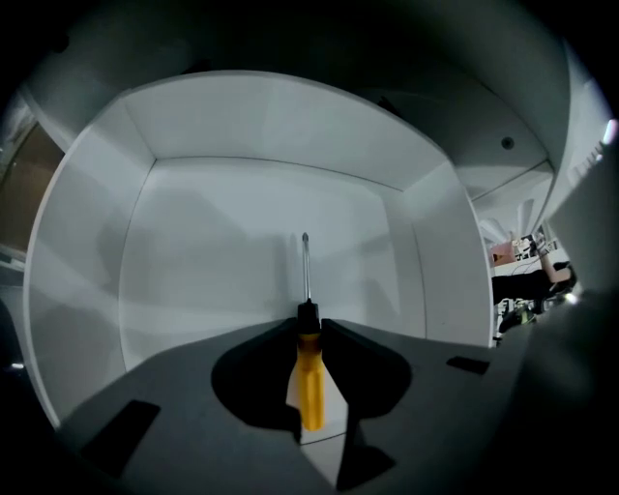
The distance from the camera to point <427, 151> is 4.3 in.
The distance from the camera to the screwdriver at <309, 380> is 3.5 in.
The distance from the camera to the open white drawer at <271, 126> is 3.7 in.
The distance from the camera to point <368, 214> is 5.8 in.
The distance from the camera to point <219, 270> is 3.7 in.
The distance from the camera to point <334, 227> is 5.1 in.
